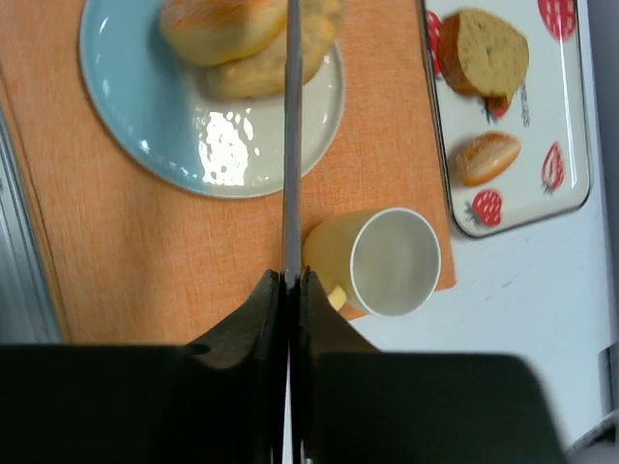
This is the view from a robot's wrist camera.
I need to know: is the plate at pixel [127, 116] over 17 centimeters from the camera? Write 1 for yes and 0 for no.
1
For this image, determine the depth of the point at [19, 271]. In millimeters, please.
261 millimeters
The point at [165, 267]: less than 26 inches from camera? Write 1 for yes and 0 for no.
1
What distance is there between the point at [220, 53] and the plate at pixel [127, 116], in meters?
0.083 meters
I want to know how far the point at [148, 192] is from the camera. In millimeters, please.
290 millimeters
